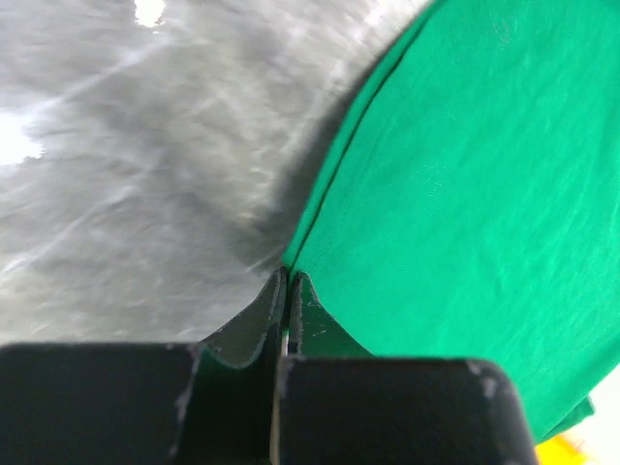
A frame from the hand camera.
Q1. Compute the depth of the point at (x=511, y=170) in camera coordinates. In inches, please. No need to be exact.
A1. I'd estimate 9 inches.

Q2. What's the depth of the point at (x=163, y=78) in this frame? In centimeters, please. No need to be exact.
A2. 13 centimeters.

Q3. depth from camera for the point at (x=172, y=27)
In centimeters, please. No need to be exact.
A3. Maybe 12 centimeters.

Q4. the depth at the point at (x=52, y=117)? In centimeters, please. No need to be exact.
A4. I'd say 12 centimeters.

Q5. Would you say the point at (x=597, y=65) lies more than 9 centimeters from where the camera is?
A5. Yes.

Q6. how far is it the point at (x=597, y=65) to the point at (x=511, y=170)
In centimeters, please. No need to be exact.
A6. Somewhere around 7 centimeters.

